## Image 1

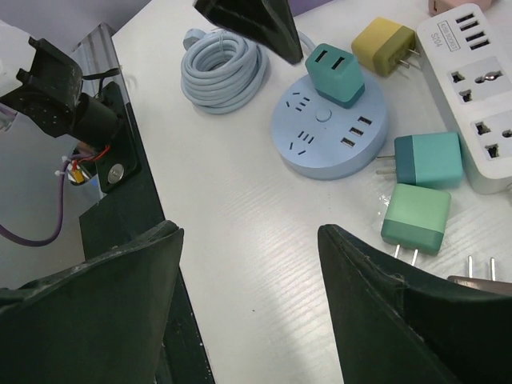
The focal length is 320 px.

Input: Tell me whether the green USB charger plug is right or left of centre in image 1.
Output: right
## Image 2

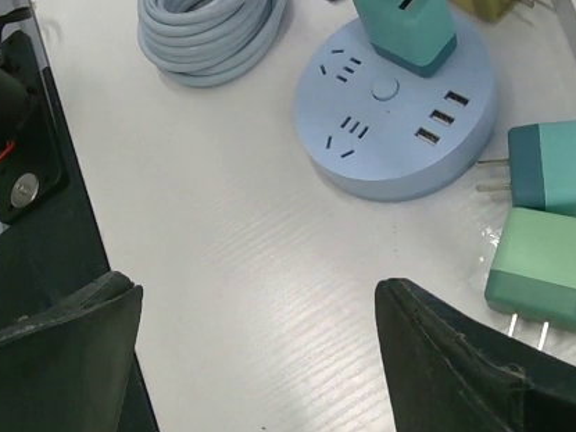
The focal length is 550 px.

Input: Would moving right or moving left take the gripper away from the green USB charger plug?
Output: left
